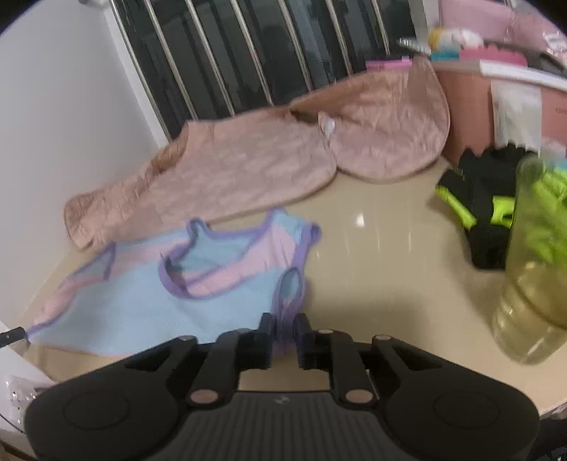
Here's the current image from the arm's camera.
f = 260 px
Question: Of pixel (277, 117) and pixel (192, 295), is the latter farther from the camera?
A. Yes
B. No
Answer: B

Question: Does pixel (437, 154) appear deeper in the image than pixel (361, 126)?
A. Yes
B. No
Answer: B

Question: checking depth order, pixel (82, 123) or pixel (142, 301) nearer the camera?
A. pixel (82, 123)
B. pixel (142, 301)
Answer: B

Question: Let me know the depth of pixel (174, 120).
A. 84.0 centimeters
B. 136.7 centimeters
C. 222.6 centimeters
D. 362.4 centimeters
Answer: A

